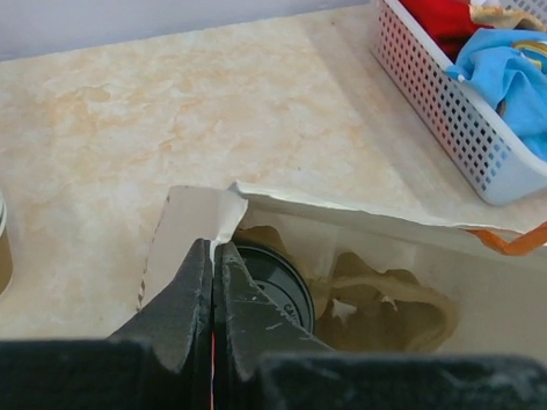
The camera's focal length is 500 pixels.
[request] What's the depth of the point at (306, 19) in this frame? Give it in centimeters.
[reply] Around 68.9 cm.
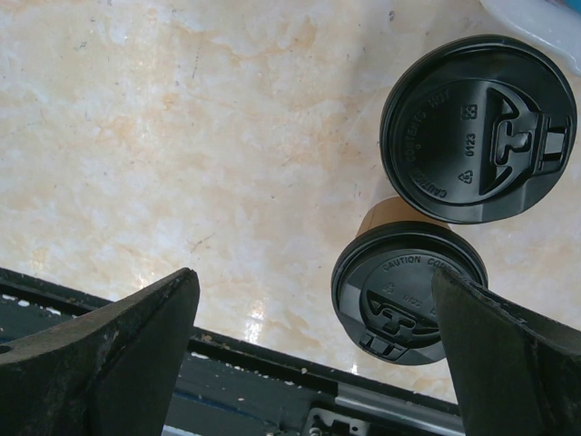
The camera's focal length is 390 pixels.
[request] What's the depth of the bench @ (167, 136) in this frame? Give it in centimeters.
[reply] Around 31.4 cm.
